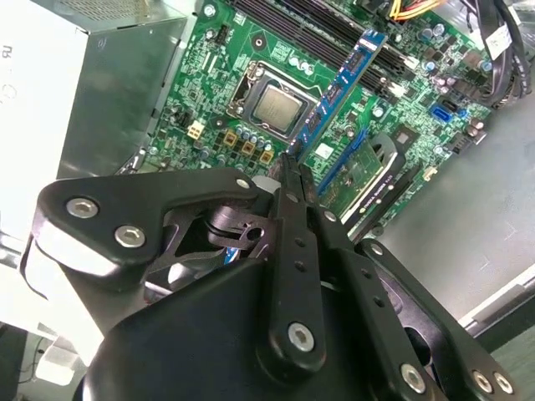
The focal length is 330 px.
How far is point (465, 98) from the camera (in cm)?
26.8
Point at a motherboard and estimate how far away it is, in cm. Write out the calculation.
Position in the image: (261, 63)
Edge pixels: (182, 59), (466, 148)
Size in pixels = √((466 − 182)² + (148 − 59)²) = 298 px
True size ≈ 25.1 cm
Depth = focal length × true size / size in pixels = 330 × 25.1 / 298 = 27.8 cm
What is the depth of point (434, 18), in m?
0.241
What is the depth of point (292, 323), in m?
0.068
